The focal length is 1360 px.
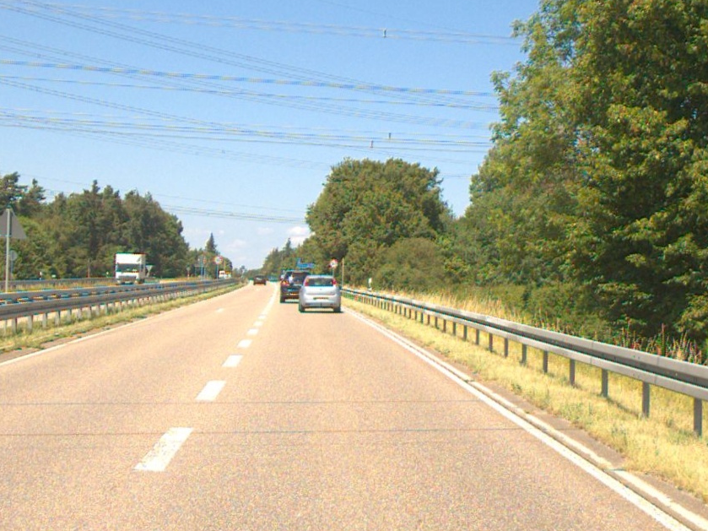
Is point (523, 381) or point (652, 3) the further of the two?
point (652, 3)

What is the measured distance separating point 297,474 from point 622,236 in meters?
19.1

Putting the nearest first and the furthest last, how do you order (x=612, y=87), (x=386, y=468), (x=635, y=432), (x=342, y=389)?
(x=386, y=468) → (x=635, y=432) → (x=342, y=389) → (x=612, y=87)

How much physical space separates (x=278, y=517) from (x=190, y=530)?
0.67m

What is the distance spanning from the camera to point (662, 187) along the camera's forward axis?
26637 millimetres

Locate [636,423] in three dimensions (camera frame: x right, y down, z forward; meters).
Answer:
(2.86, 1.52, 13.78)

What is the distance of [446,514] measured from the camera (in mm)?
8748

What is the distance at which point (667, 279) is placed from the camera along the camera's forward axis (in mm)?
27199

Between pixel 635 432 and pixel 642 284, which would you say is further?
pixel 642 284

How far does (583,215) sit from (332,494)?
960 inches

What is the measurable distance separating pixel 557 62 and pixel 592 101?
441 centimetres

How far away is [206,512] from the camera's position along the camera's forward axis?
880 cm

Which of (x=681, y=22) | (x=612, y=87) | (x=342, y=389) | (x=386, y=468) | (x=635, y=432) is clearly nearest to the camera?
(x=386, y=468)

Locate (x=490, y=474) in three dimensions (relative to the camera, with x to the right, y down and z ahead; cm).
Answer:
(106, 154, 1057)

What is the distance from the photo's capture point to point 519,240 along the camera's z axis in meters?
37.3

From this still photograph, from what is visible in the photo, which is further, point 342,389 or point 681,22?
point 681,22

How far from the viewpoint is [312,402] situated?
16.4m

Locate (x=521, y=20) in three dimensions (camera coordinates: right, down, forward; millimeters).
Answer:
(4381, -6109, 35798)

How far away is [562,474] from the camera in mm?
10549

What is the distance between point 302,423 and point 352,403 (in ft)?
7.04

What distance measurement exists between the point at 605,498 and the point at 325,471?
2.31 meters

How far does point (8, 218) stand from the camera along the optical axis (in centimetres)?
3134

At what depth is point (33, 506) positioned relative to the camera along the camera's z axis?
8.97m
